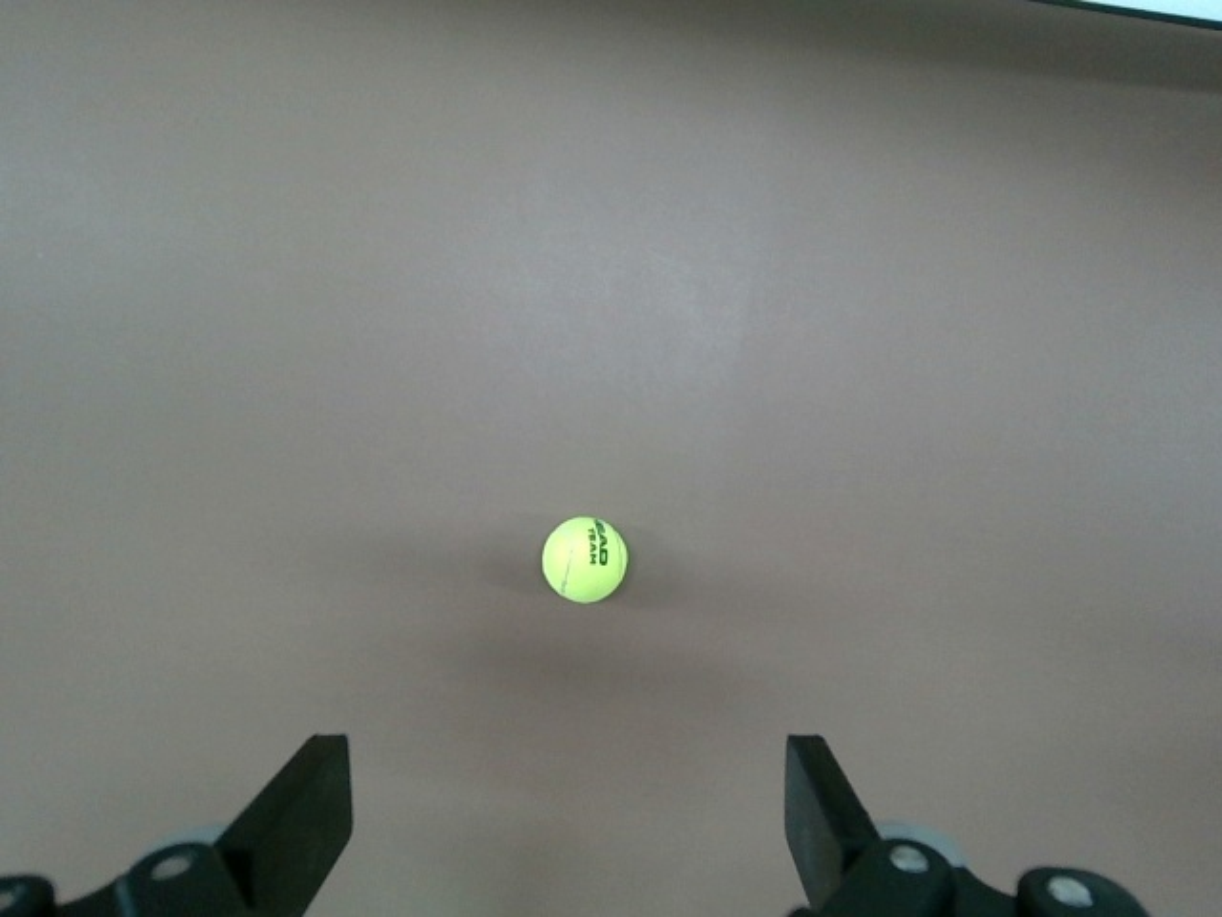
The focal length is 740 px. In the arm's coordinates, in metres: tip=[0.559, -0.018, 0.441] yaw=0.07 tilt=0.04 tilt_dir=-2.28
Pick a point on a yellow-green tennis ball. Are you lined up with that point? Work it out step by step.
Yellow-green tennis ball: at (583, 553)
Going straight down, the gripper lands at: (619, 480)
Gap right in the image ≈ -0.026 m
Gap up in the image ≈ -0.046 m
Image right, in the arm's axes = (cos(yaw), sin(yaw)) = (cos(0.07), sin(0.07)) = (0.998, 0.070)
Image up, in the arm's axes = (-sin(yaw), cos(yaw)) = (-0.070, 0.998)
Move = gap right * image right + gap up * image up = -0.026 * (0.998, 0.070) + (-0.046) * (-0.070, 0.998) = (-0.023, -0.048) m
Goal = tip + move = (0.559, -0.018) + (-0.023, -0.048) = (0.536, -0.066) m
Length of the move = sqrt((-0.023)^2 + (-0.048)^2) = 0.053 m
Lined up (within 0.02 m)? 0.053 >= 0.02, so no
